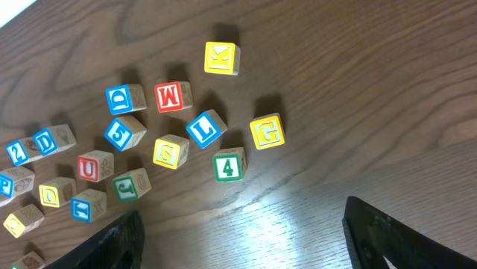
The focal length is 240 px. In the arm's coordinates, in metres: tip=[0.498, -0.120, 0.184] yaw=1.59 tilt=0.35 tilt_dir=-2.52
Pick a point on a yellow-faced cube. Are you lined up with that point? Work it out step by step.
Yellow-faced cube: pixel (265, 125)
Spot straight below the gripper: (268, 146)
Gap right in the image ≈ -0.003 m
Gap up in the image ≈ 0.020 m
Image right, in the arm's axes = (cos(yaw), sin(yaw)) = (cos(1.59), sin(1.59)) = (-0.019, 1.000)
Image up, in the arm's axes = (-sin(yaw), cos(yaw)) = (-1.000, -0.019)
Move = gap right · image right + gap up · image up = -0.003 · (-0.019, 1.000) + 0.020 · (-1.000, -0.019) = (-0.020, -0.003) m
Target = tip + move = (0.498, -0.120) + (-0.020, -0.003) = (0.478, -0.123) m
Length of the move = √((-0.020)² + (-0.003)²) = 0.02022 m
Lined up (within 0.02 m)? 0.02022 ≥ 0.02, so no
